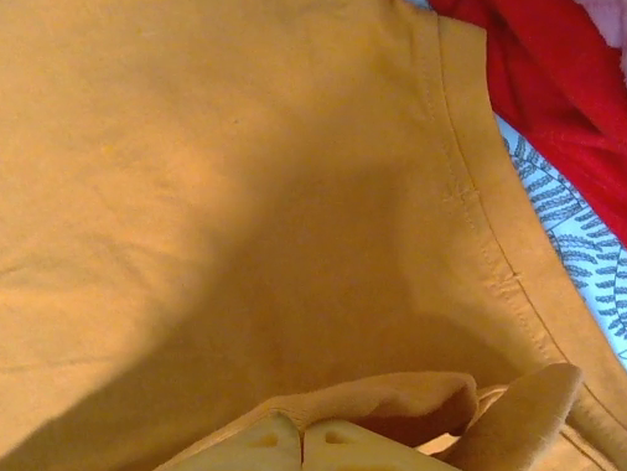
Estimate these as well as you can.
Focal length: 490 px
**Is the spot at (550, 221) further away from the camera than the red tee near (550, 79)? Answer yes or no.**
yes

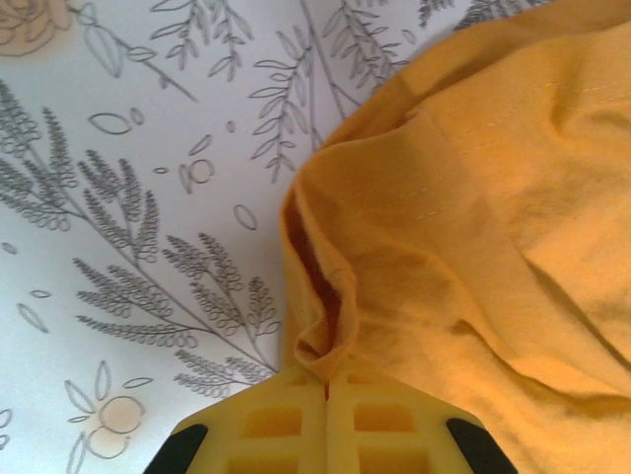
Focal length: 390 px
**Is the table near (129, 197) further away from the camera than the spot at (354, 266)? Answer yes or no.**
no

